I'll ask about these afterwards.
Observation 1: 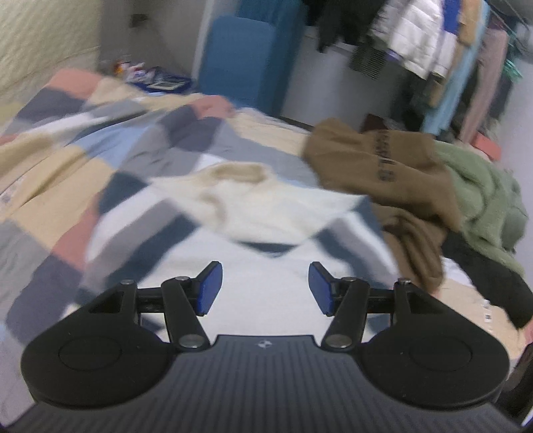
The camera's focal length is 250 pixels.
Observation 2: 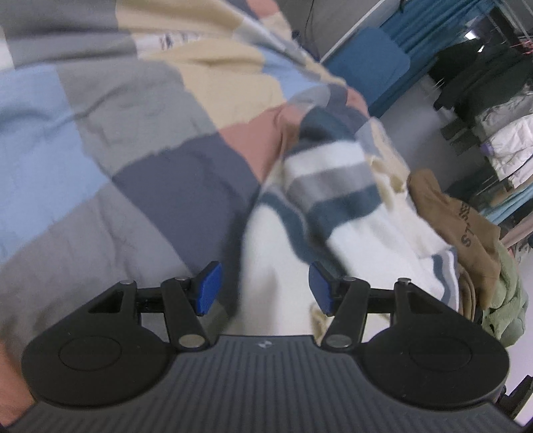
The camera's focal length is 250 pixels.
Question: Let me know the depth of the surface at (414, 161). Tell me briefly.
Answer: Estimated at 2181 mm.

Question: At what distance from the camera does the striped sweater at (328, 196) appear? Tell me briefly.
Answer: About 295 mm from the camera.

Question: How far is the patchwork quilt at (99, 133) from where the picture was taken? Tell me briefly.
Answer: 201 mm or so.

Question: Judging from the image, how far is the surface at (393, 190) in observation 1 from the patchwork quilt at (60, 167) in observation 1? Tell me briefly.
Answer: The distance is about 764 mm.

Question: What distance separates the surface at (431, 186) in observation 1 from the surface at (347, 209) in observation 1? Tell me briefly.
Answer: It comes to 239 mm.

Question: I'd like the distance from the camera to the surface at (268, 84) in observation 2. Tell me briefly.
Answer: 468 mm.

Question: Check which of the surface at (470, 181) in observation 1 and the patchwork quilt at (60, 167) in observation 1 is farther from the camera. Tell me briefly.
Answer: the surface at (470, 181) in observation 1

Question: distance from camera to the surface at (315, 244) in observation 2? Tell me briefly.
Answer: It's 282 mm away.

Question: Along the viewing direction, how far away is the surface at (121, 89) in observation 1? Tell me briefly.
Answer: Around 683 mm.

